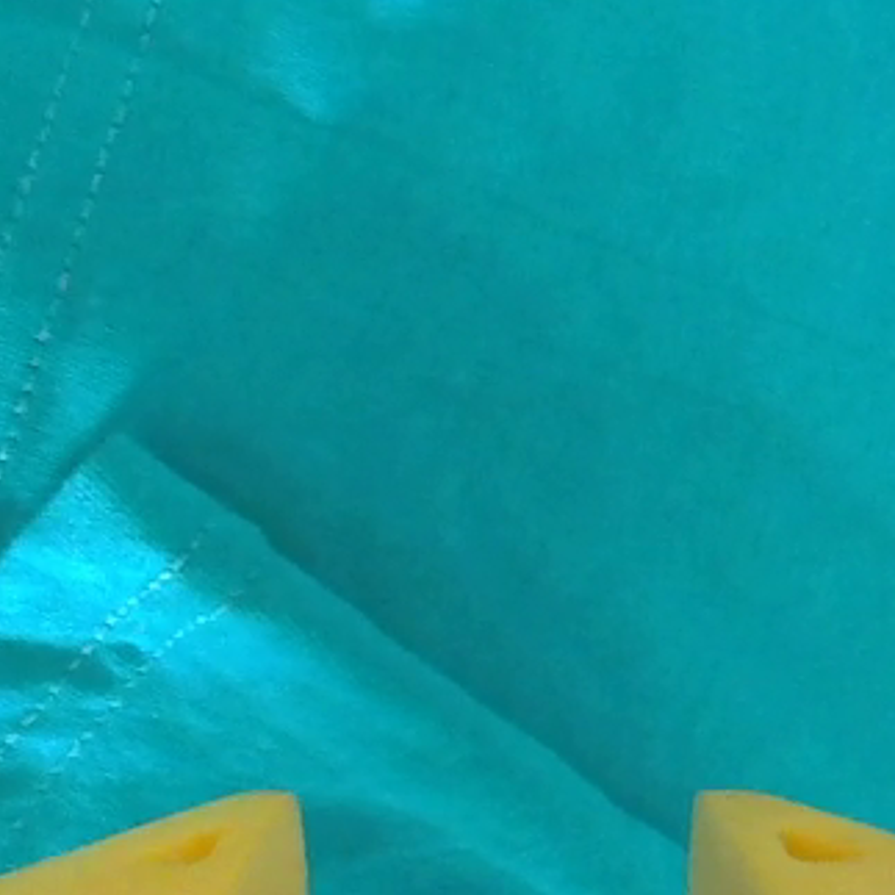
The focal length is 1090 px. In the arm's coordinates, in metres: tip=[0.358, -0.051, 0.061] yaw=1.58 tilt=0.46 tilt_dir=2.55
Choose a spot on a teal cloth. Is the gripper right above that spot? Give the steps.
Teal cloth: pixel (574, 303)
Going straight down, the gripper lands at: (419, 729)
Offset right in the picture ≈ 0.019 m
Offset up in the picture ≈ 0.049 m
Picture right, in the arm's axes = (cos(yaw), sin(yaw)) = (cos(1.58), sin(1.58)) = (-0.009, 1.000)
Picture up, in the arm's axes = (-sin(yaw), cos(yaw)) = (-1.000, -0.009)
Move = offset right × picture right + offset up × picture up = 0.019 × (-0.009, 1.000) + 0.049 × (-1.000, -0.009) = (-0.049, 0.019) m
Goal = tip + move = (0.358, -0.051) + (-0.049, 0.019) = (0.309, -0.032) m
Distance to move = √((-0.049)² + 0.019²) = 0.053 m
Lined up (within 0.02 m)? 0.053 ≥ 0.02, so no
